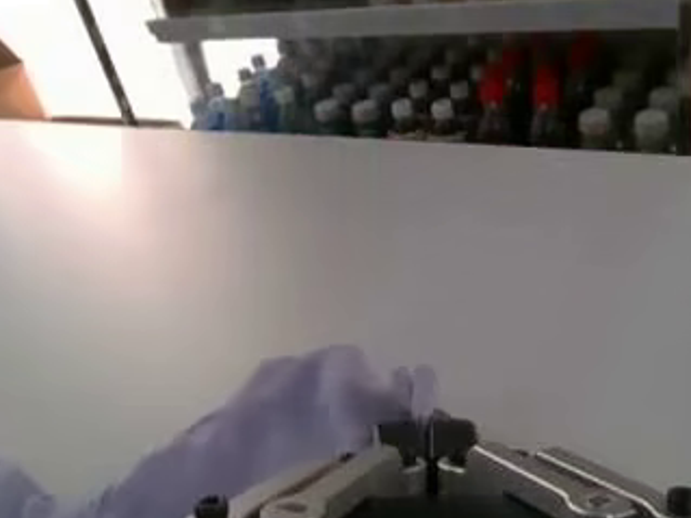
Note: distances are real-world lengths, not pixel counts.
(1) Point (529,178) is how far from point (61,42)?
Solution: about 98.3 in
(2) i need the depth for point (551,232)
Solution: about 11.5 in
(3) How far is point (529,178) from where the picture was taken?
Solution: about 13.2 in
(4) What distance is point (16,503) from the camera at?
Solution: about 9.8 in
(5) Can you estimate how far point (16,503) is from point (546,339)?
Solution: about 7.5 in
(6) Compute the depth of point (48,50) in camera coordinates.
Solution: about 101.0 in
